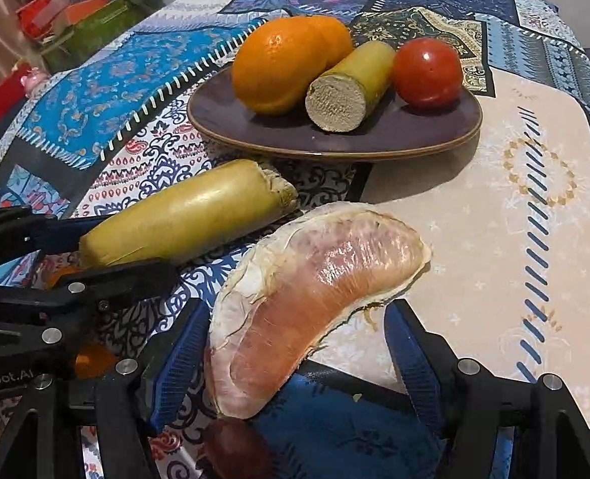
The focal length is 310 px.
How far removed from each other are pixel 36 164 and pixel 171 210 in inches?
9.67

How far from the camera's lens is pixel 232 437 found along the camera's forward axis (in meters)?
0.086

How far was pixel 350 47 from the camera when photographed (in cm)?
19.4

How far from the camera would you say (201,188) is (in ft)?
0.431

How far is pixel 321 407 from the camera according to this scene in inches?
3.98

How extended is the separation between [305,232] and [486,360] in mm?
92

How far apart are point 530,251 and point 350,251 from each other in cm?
9.5

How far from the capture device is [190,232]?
0.129 m

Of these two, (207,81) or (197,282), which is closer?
(197,282)

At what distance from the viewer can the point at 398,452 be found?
0.089 metres

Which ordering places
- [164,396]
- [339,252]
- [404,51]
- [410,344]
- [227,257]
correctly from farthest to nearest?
[404,51] > [227,257] > [339,252] > [410,344] > [164,396]

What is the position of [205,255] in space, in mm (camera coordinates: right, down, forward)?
(-43, 8, 145)

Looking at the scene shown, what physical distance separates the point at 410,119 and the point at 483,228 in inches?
3.20

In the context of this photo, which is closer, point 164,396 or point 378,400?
point 164,396

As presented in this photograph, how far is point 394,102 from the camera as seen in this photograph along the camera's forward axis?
0.185m

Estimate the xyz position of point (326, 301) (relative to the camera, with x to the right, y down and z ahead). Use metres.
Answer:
(0.012, 0.023, 0.114)

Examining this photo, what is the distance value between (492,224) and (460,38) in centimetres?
24.2

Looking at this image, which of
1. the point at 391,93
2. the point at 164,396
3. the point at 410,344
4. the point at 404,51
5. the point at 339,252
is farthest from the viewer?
the point at 391,93

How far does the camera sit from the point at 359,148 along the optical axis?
14.7 cm

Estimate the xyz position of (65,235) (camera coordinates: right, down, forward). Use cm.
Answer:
(-12.1, -0.1, 13.2)

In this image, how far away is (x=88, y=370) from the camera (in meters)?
0.096

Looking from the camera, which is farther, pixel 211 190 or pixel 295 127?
pixel 295 127

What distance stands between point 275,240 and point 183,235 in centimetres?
4.1
